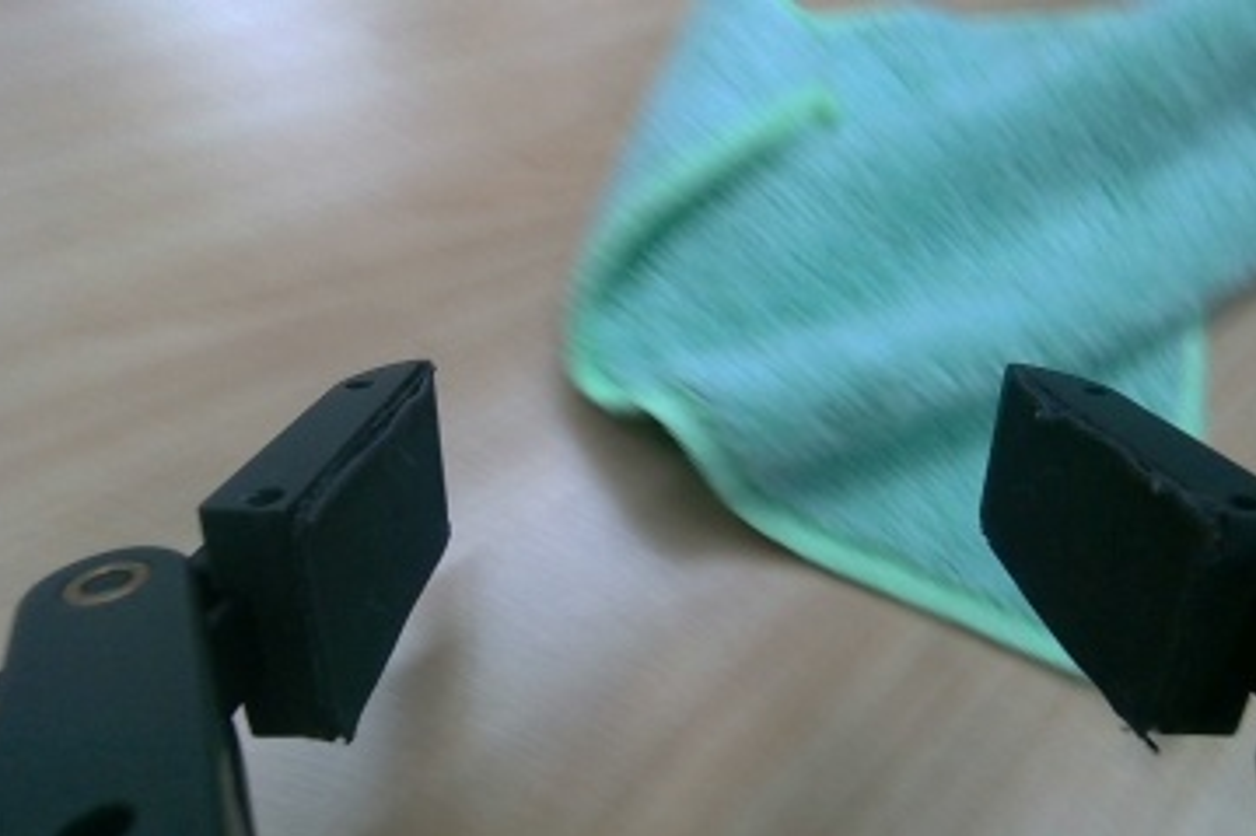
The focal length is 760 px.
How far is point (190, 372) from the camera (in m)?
0.14
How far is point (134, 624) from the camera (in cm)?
6.1
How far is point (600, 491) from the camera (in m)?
0.14
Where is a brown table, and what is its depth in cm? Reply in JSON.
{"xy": [187, 194], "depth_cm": 15.3}
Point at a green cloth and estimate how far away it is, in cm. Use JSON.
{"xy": [960, 264], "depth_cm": 16.4}
